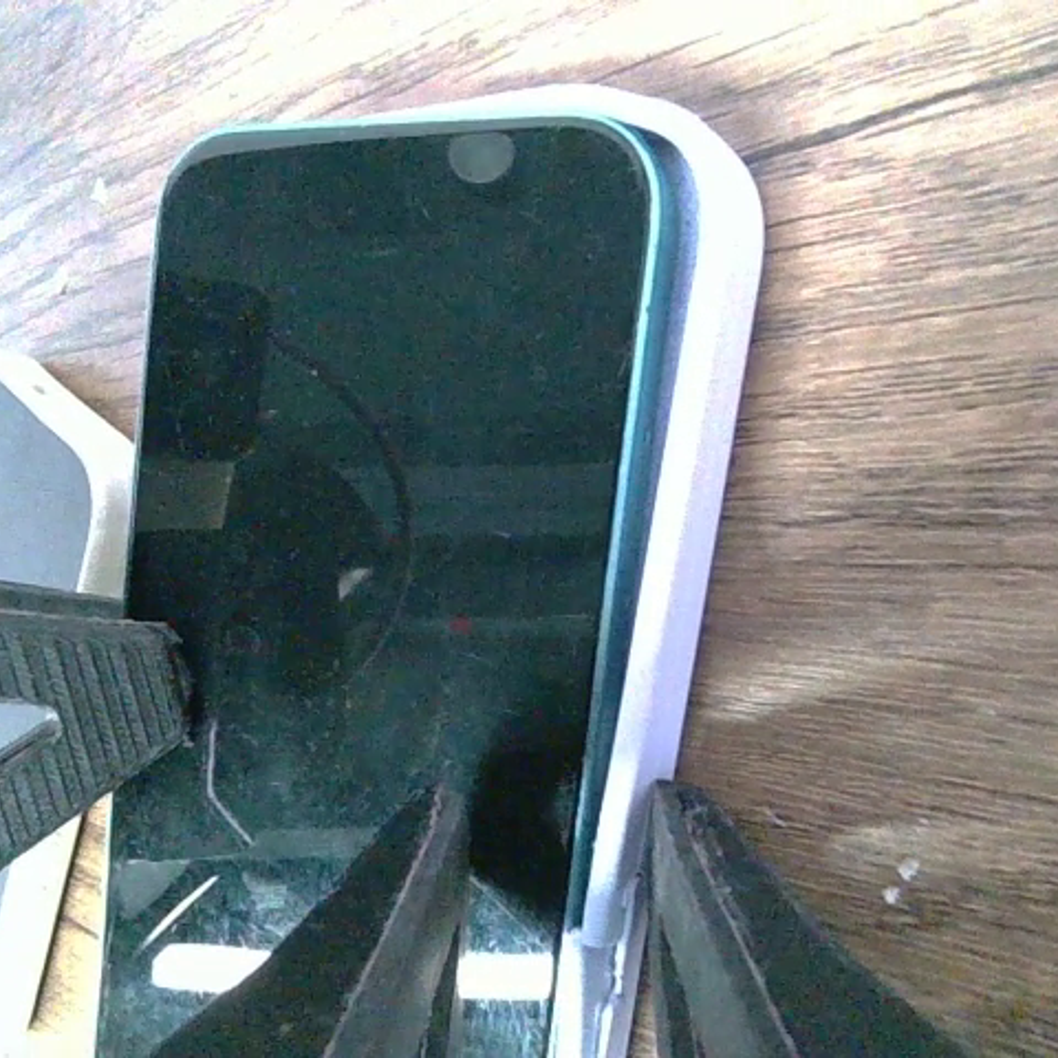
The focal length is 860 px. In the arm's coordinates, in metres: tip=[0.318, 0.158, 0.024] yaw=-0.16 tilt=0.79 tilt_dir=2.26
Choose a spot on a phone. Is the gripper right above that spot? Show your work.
Phone: pixel (397, 486)
Going straight down, the gripper lands at: (572, 832)
Error right in the picture ≈ -0.023 m
Error up in the picture ≈ 0.041 m
Picture right, in the arm's axes = (cos(yaw), sin(yaw)) = (cos(-0.16), sin(-0.16)) = (0.987, -0.159)
Picture up, in the arm's axes = (-sin(yaw), cos(yaw)) = (0.159, 0.987)
Move = error right × picture right + error up × picture up = -0.023 × (0.987, -0.159) + 0.041 × (0.159, 0.987) = (-0.016, 0.044) m
New position = tip + move = (0.318, 0.158) + (-0.016, 0.044) = (0.302, 0.202) m
Distance to move = √((-0.016)² + 0.044²) = 0.047 m
Lined up (within 0.02 m)? 0.047 ≥ 0.02, so no
